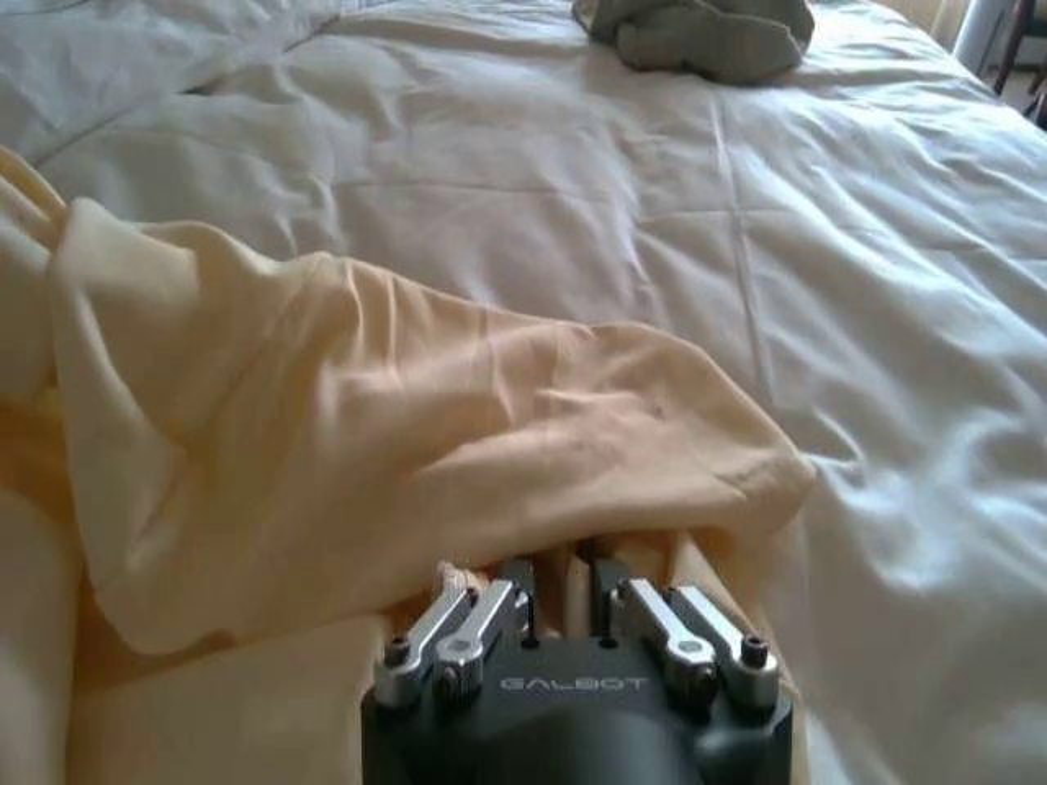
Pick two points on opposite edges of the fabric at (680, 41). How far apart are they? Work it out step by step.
Physical size ≈ 31.9 cm
Opposite edges: (602, 41), (808, 41)
Size in pixels = 808 - 602 = 206 px
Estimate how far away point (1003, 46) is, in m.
2.582
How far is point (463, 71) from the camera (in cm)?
70.7
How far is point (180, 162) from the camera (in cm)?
47.8
